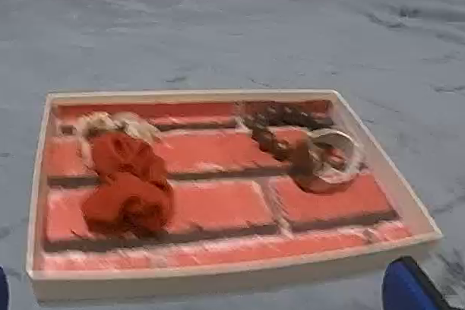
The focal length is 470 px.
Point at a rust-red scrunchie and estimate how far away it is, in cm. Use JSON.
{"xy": [134, 197], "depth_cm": 35.2}
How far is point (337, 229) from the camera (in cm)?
40.0
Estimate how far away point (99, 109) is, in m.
0.50
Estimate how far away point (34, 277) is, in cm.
29.3
